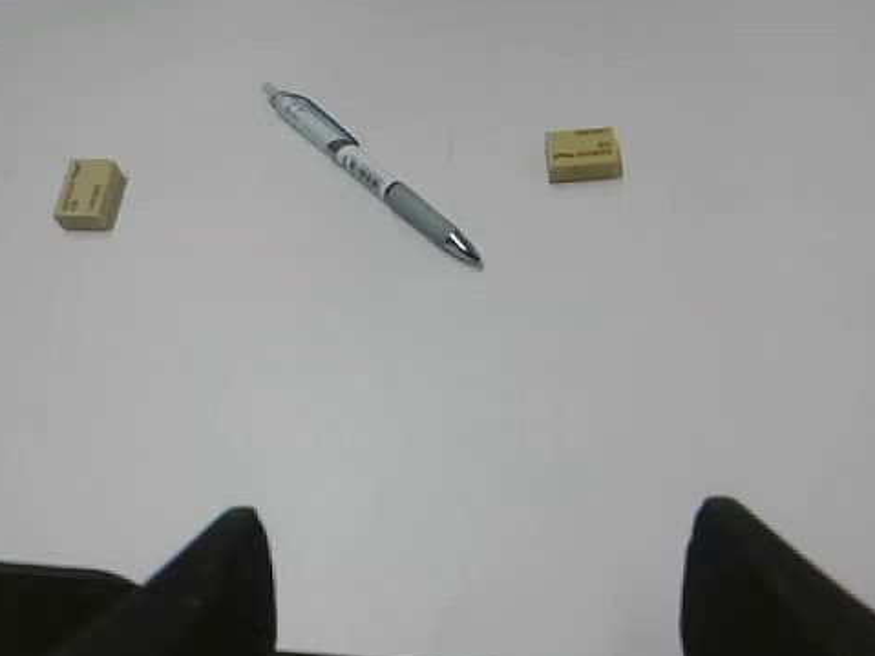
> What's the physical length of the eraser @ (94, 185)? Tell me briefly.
Based on the photo, the length of the eraser @ (94, 185) is estimated at 35mm.
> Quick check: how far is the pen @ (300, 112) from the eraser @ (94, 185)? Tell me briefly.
The pen @ (300, 112) and the eraser @ (94, 185) are 99mm apart.
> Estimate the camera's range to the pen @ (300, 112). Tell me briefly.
The pen @ (300, 112) sits 427mm from the camera.
